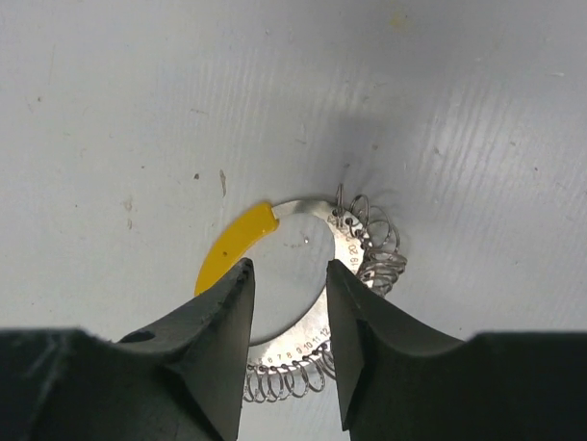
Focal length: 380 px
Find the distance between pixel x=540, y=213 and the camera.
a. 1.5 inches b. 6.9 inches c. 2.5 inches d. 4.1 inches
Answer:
b. 6.9 inches
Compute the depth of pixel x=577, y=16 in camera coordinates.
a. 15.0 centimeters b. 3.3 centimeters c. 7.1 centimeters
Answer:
a. 15.0 centimeters
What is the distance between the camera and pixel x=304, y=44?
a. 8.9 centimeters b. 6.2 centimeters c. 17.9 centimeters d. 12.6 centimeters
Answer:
c. 17.9 centimeters
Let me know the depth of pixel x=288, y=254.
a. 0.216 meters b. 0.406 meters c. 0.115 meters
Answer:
a. 0.216 meters
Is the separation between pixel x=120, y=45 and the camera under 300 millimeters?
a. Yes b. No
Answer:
a. Yes
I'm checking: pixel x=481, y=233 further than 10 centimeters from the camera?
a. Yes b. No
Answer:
a. Yes
